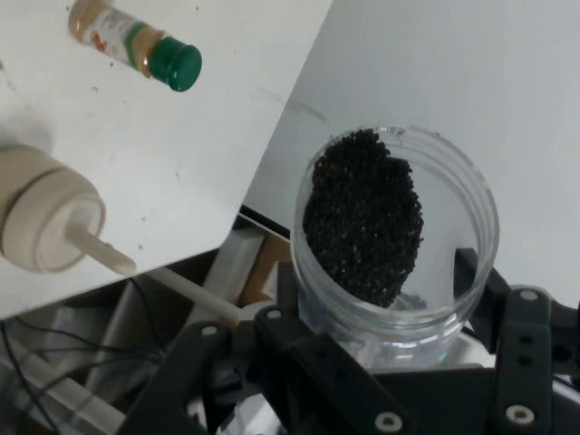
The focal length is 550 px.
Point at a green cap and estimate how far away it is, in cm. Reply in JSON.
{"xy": [176, 61], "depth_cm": 40.0}
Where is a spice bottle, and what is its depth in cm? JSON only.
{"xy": [121, 36], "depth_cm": 41.2}
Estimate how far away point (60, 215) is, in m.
0.398
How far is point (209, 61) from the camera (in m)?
0.641
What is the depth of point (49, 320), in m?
1.582
